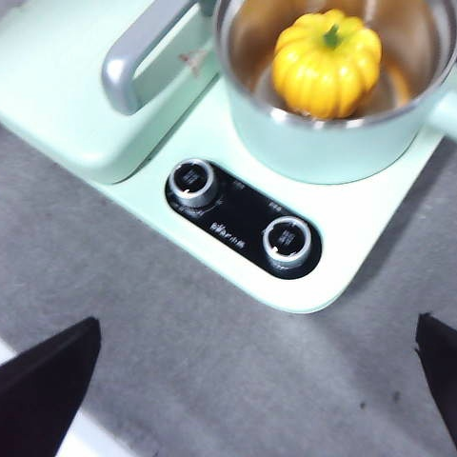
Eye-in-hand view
Which half, bottom or top, does the pumpkin occupy after the frame is given a three-quarter turn anticlockwise?
A) top
B) bottom
-> B) bottom
Should a hand pushing the open steamer toward the gripper rest on its left side, camera's view?
A) no
B) yes
-> A) no
If you crop this photo from the bottom edge upward, is the pumpkin the last of the two to be cut away, compared with the open steamer?
A) no
B) yes
-> B) yes
To grab the open steamer, should the gripper head right or left in the camera's view?
A) right
B) left
-> A) right
If the gripper pushed the pumpkin sideways away from itself, which way would the pumpkin slide, left or right, from the camera's view?
A) right
B) left
-> A) right
